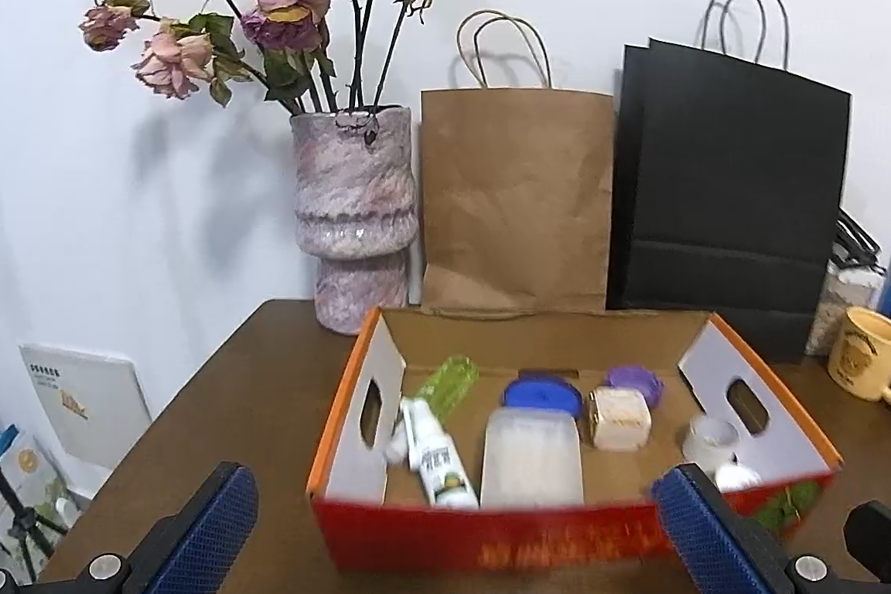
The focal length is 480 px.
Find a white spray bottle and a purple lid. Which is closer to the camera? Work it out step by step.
White spray bottle: at (437, 459), depth ≈ 29.4 cm
Purple lid: at (633, 381), depth ≈ 39.4 cm
Depths: 29.4 < 39.4
Closer to the camera: white spray bottle
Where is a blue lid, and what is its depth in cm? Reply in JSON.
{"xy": [541, 394], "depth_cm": 39.0}
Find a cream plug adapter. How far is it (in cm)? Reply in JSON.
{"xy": [618, 420], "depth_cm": 33.6}
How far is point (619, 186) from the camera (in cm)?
46.0
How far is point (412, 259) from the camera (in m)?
0.572
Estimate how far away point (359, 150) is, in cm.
40.9
